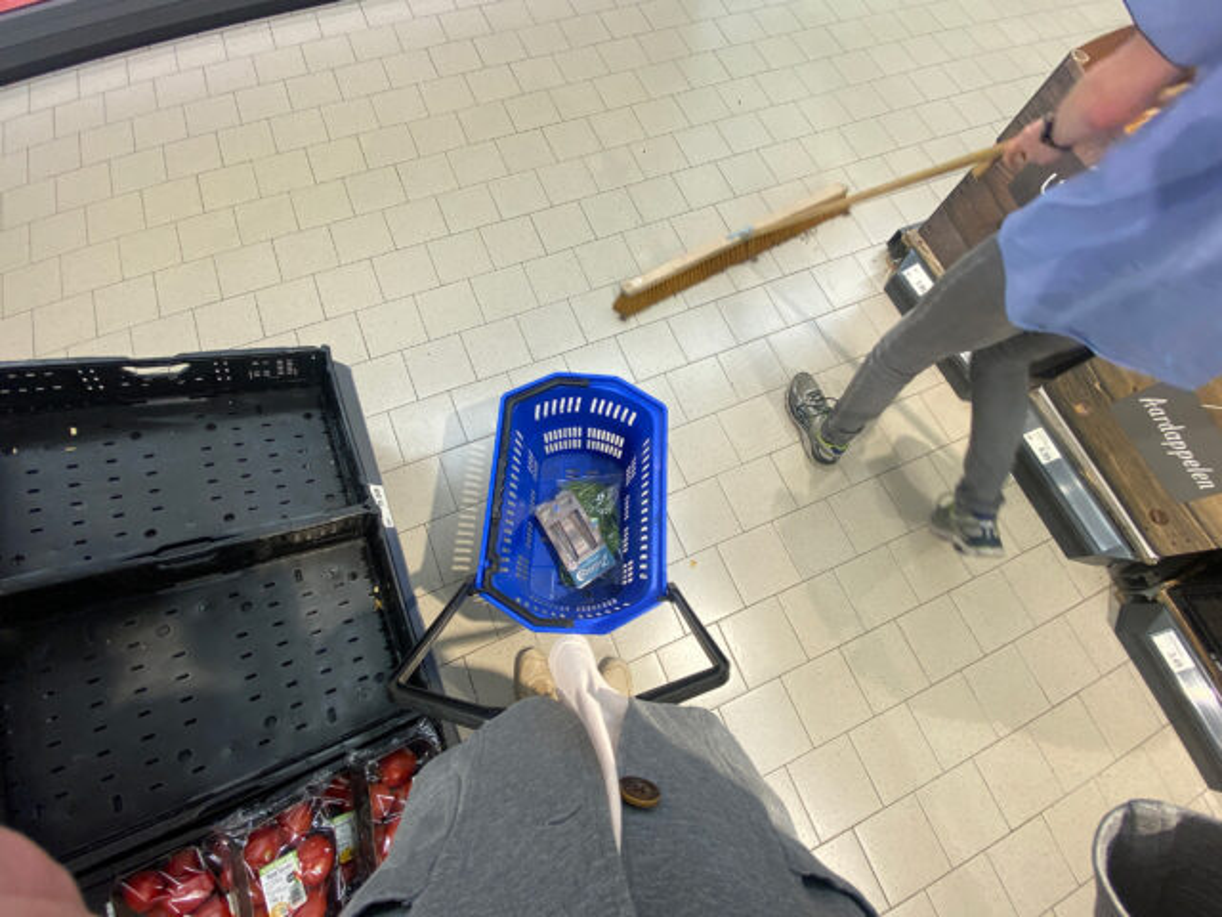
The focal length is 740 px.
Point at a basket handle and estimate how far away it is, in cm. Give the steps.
Location: (484, 715)
Endpoints: (392, 681), (724, 658)
Size in pixels = √((724 - 392)² + (681 - 658)²) = 333 px
Physical size ≈ 44.7 cm
Distance = focal length × physical size / size in pixels = 740 × 44.7 / 333 = 99.3 cm
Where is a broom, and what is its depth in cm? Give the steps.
Location: (772, 235)
Endpoints: (615, 300), (1001, 144)
Size in pixels = √((1001 - 615)² + (300 - 144)²) = 416 px
Physical size ≈ 94.3 cm
Distance = focal length × physical size / size in pixels = 740 × 94.3 / 416 = 167.7 cm
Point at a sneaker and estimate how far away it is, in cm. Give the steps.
Location: (812, 419)
Endpoints: (797, 375), (829, 463)
Size in pixels = √((829 - 797)² + (463 - 375)²) = 94 px
Physical size ≈ 20.6 cm
Distance = focal length × physical size / size in pixels = 740 × 20.6 / 94 = 162.2 cm
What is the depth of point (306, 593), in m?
1.130
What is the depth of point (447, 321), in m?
1.664
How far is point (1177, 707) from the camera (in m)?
1.466
